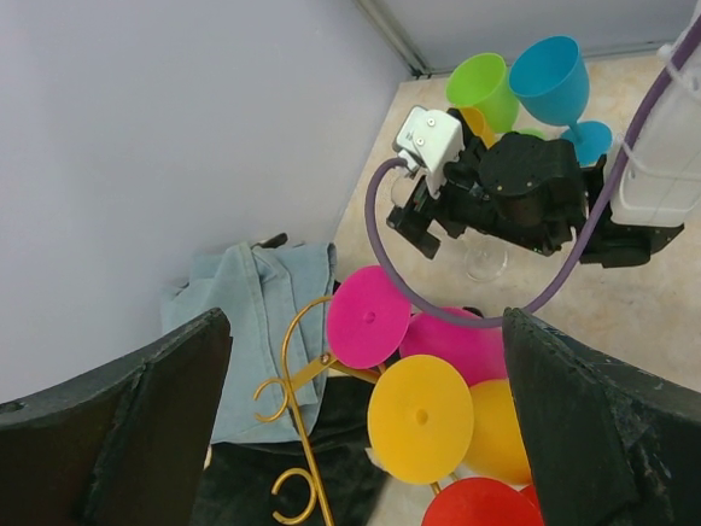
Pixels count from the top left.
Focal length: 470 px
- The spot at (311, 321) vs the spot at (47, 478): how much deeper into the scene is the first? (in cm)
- Approximately 53.0 centimetres
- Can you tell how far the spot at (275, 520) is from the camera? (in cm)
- Approximately 55.6 centimetres
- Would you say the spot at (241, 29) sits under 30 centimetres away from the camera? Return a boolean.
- False
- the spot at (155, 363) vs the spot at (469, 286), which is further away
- The spot at (469, 286)
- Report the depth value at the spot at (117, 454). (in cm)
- Approximately 8.5 centimetres
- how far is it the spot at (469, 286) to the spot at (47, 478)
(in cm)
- Approximately 64.9 centimetres
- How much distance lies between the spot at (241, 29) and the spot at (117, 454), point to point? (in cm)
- Approximately 75.4 centimetres
